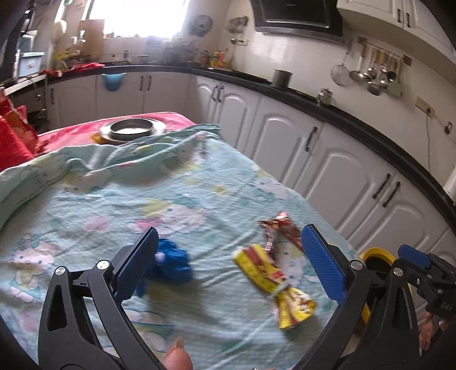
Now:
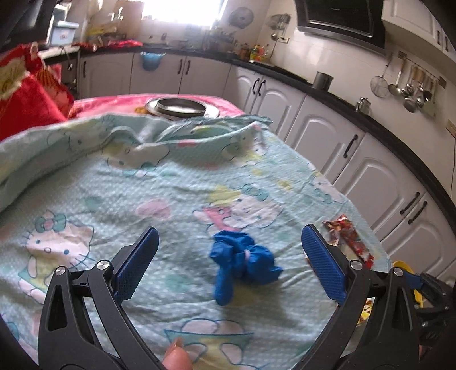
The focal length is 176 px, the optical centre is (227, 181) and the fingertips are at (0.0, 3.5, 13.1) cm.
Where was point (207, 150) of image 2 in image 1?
[145, 168]
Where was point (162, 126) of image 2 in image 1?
[108, 152]
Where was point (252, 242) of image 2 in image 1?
[173, 246]
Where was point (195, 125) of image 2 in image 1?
[139, 145]
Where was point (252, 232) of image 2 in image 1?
[178, 237]
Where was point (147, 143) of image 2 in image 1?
[95, 169]
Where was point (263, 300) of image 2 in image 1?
[182, 297]
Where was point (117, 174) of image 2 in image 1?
[72, 199]
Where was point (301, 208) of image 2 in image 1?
[235, 210]
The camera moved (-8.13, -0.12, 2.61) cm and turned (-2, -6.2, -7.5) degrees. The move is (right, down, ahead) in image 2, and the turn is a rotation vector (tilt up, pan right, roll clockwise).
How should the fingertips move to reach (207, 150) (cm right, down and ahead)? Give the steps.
Same point in image 1: (145, 168)
Lens distortion: too large to triangulate
Depth by eye ≈ 28.3 cm
Right of the camera ≈ -3.4 cm
Down from the camera ≈ -5.0 cm
Offset = (right, down, depth) - fingertips = (-3.4, -5.0, 28.3) - (0.0, 3.5, 13.1) = (-3.4, -8.5, 15.2) cm
Would the fingertips close on that exact spot? no
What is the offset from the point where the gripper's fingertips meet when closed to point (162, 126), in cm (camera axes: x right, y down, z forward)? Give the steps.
Same point in image 1: (108, 152)
Lens distortion: too large to triangulate
Depth by eye ≈ 28.1 cm
Right of the camera ≈ -11.5 cm
Down from the camera ≈ -9.5 cm
Offset = (right, down, depth) - fingertips = (-11.5, -9.5, 28.1) - (0.0, 3.5, 13.1) = (-11.5, -13.0, 15.0) cm
Would the fingertips close on that exact spot? no
